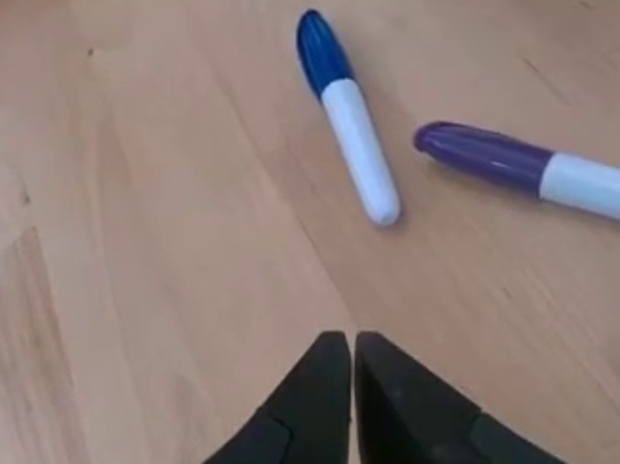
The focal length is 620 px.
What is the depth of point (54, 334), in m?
0.220
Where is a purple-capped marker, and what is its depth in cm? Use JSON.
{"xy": [571, 180], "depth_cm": 15.1}
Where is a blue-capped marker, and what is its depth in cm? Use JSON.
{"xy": [323, 57], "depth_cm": 20.3}
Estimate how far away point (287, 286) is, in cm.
18.7
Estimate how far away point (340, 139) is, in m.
0.191
